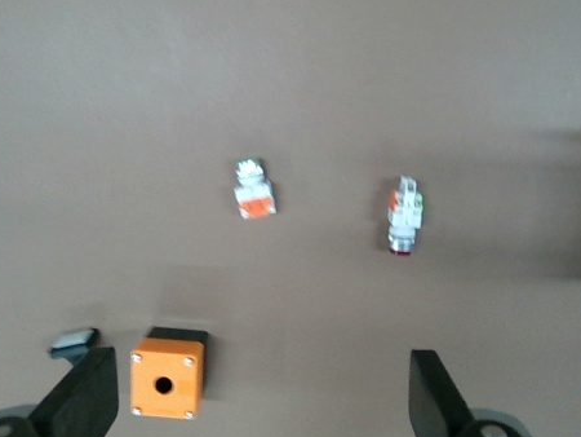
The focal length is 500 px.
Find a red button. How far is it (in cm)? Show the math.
Location: (404, 216)
Endpoints: (405, 176), (405, 254)
Apparent size = 254 - 176 = 78 px
True size ≈ 8.5 cm
Depth = focal length × true size / apparent size = 500 × 8.5 / 78 = 54.5 cm
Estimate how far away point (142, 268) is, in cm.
59.4
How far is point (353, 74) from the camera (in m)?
0.551
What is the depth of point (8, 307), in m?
0.607
